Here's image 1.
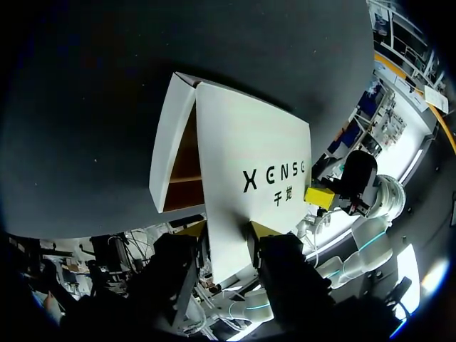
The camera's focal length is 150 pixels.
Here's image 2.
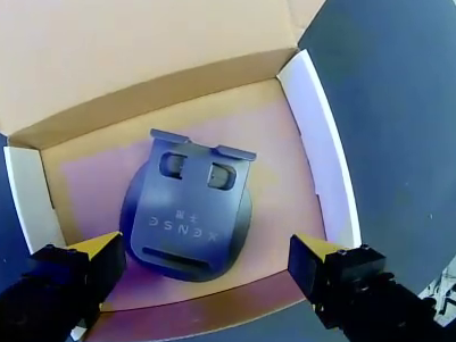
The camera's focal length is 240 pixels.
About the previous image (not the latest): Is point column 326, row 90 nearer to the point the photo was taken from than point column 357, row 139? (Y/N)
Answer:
Y
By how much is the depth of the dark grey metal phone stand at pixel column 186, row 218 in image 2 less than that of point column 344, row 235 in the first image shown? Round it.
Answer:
333 cm
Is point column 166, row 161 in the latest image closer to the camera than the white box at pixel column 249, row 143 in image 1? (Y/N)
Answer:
N
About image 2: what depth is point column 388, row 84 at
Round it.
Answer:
17 cm
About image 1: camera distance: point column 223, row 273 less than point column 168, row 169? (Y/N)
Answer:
Y
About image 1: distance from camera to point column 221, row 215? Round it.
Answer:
9 cm
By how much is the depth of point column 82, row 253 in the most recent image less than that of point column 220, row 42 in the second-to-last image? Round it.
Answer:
2 cm
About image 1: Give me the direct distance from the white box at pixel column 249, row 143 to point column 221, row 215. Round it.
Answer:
6 cm
